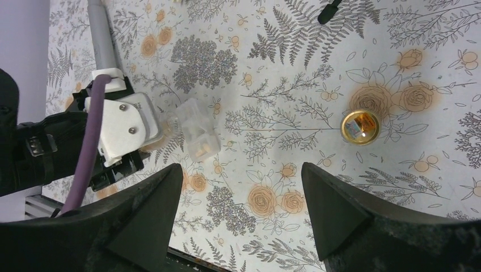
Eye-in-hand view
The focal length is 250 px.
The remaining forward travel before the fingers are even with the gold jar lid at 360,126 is 0.089 m.
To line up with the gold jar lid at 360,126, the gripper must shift right.
